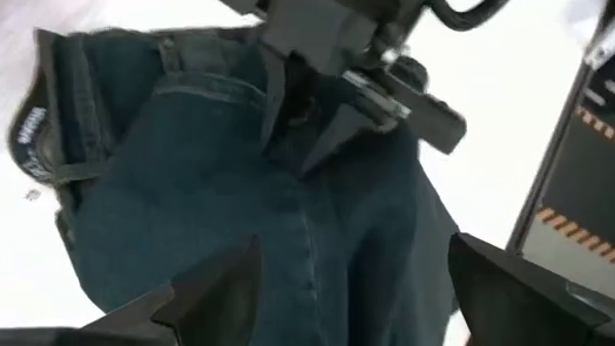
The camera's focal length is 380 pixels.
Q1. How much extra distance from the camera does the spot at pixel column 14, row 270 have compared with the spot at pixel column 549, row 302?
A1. 27.4cm.

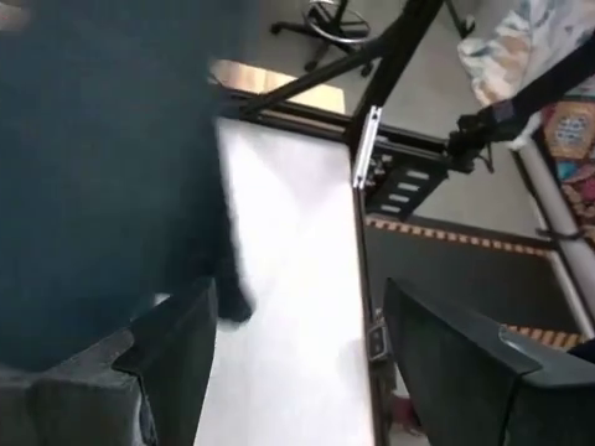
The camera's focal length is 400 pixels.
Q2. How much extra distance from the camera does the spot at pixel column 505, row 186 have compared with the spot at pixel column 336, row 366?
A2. 183.8cm.

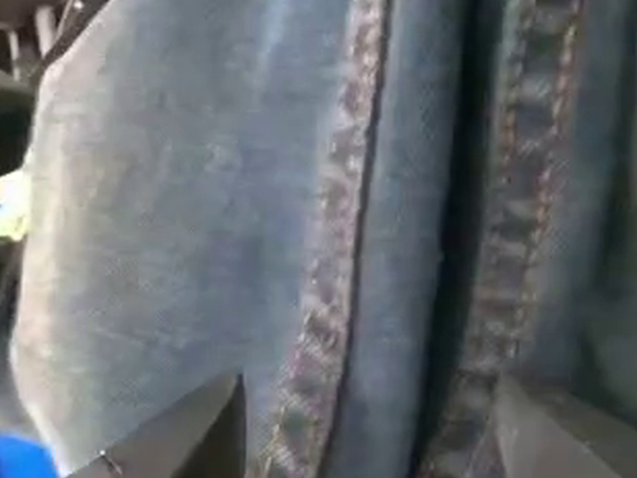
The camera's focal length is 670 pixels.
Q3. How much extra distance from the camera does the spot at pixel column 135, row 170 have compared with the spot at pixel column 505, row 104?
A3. 4.6cm.

